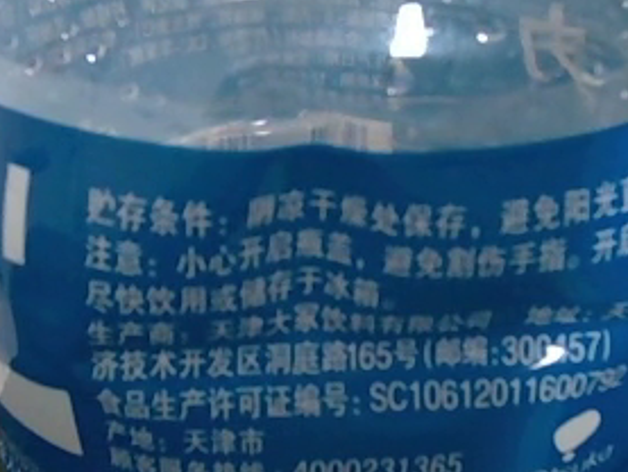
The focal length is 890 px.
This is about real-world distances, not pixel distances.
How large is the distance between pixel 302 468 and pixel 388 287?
13 millimetres

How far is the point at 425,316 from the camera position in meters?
0.05

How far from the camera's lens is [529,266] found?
0.169ft

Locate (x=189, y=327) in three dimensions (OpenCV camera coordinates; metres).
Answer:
(-0.007, 0.005, 0.053)

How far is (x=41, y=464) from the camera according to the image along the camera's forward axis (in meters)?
0.06

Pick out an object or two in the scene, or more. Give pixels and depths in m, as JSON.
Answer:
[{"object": "bottle", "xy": [334, 259], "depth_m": 0.051}]

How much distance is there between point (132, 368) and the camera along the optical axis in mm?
54

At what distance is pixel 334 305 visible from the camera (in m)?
0.05

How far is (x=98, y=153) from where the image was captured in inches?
2.00

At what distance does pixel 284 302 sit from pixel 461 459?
0.01 meters

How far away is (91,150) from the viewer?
51 mm

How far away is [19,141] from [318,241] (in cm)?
1.9

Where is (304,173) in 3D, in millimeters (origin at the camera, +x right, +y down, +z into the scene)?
(-1, -4, 51)

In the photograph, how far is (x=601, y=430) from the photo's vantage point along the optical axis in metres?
0.06

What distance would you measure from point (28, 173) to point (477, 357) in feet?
0.09
